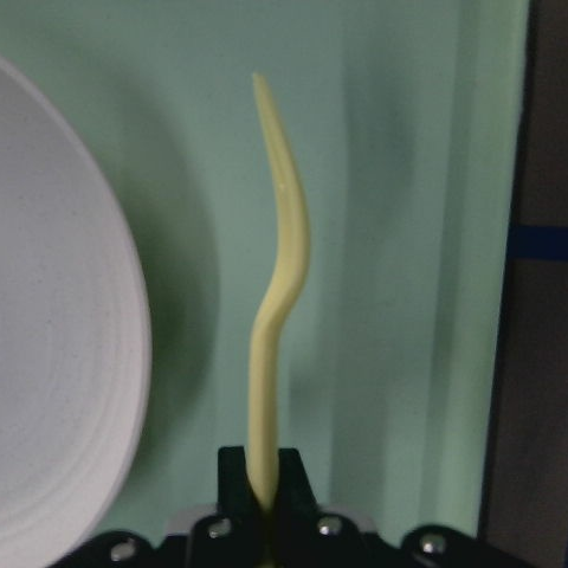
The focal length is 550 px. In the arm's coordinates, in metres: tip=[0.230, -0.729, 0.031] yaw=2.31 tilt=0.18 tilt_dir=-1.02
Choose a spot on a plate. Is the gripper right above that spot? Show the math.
Plate: at (32, 366)
Where the gripper would land: (265, 455)
Gap right in the image ~ -0.080 m
Gap up in the image ~ 0.030 m
Image right, in the arm's axes = (cos(yaw), sin(yaw)) = (cos(2.31), sin(2.31)) = (-0.674, 0.739)
Image up, in the arm's axes = (-sin(yaw), cos(yaw)) = (-0.739, -0.674)
Move = gap right * image right + gap up * image up = -0.080 * (-0.674, 0.739) + 0.030 * (-0.739, -0.674) = (0.032, -0.079) m
Target = tip + move = (0.230, -0.729) + (0.032, -0.079) = (0.262, -0.808) m
Distance to move = sqrt(0.032**2 + (-0.079)**2) = 0.085 m
Lined up (within 0.02 m)? 0.085 >= 0.02, so no
